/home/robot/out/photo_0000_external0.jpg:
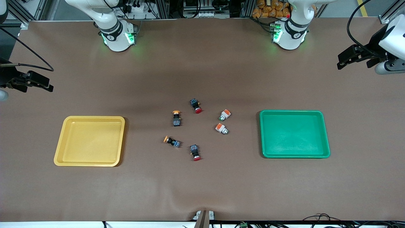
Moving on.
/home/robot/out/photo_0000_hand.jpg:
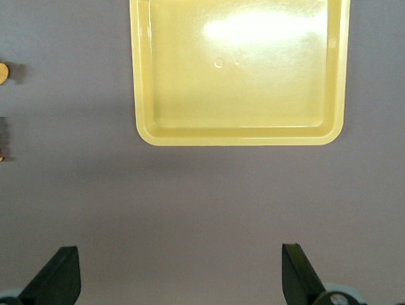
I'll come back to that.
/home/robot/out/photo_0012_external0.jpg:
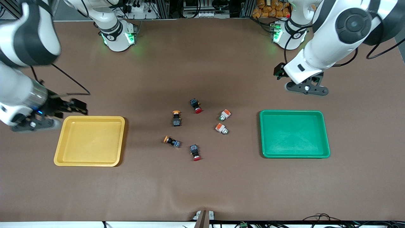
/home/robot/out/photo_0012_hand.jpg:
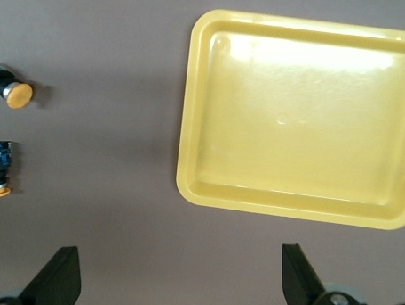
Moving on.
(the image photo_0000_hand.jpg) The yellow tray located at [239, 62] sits 0.558 meters from the camera.
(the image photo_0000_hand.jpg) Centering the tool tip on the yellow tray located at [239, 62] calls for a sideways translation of 0.074 meters right.
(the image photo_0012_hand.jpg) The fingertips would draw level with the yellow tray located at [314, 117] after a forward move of 0.316 meters.
